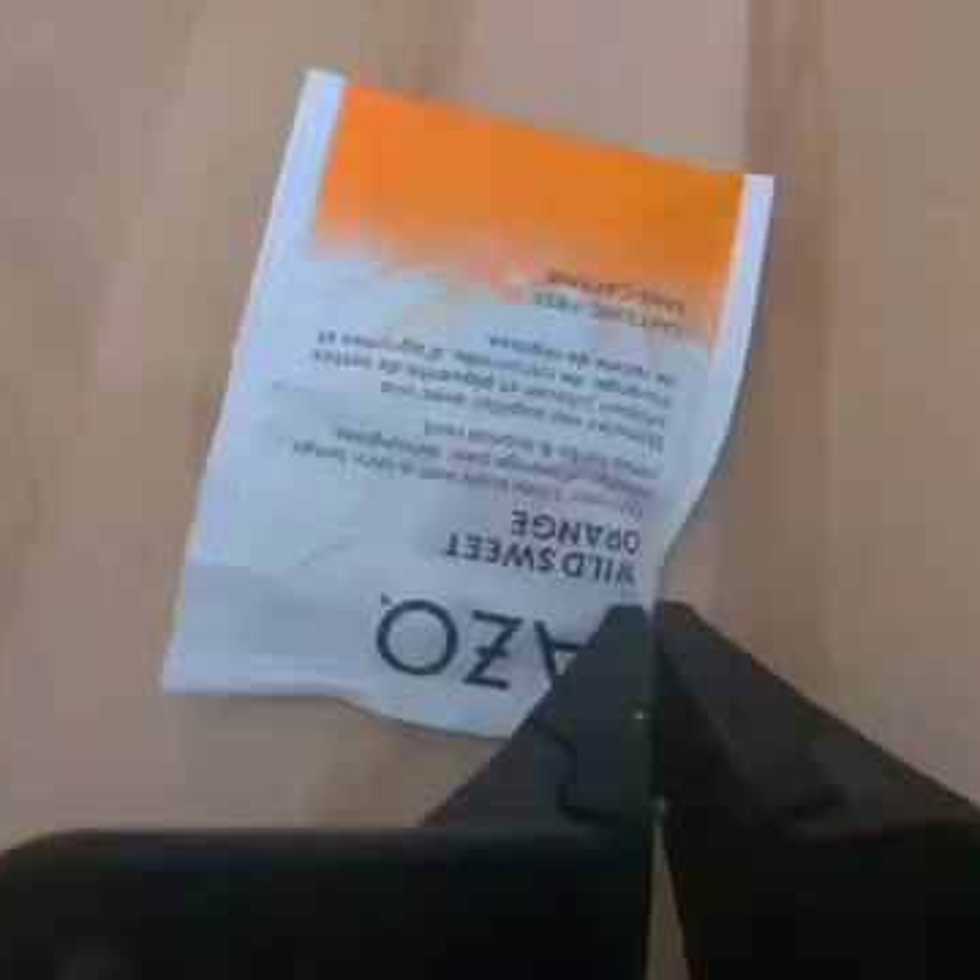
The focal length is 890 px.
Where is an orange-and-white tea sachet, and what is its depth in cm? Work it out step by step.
Pixel: (483, 409)
Edge pixels: (403, 720), (542, 132)
Apparent size = √((542 - 403)² + (720 - 132)²) = 604 px
Physical size ≈ 8.3 cm
Distance = focal length × physical size / apparent size = 890 × 8.3 / 604 = 12.2 cm
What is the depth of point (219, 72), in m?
0.135
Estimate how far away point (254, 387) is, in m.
0.116
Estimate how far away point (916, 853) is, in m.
0.043
